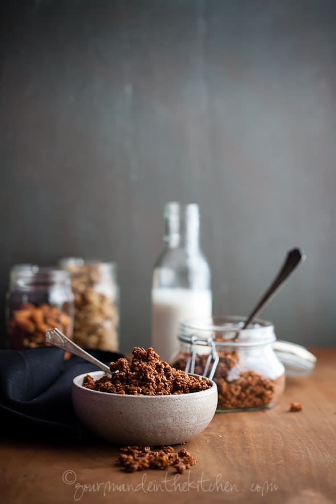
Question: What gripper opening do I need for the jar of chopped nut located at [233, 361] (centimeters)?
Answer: 10.0

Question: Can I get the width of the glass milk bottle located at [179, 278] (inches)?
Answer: 2.6

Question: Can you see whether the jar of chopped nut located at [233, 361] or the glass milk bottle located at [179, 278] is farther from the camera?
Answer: glass milk bottle

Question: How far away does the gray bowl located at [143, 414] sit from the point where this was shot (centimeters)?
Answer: 73.4

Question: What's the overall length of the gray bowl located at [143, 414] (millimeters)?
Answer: 114

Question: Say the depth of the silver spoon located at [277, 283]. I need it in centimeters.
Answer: 92.5

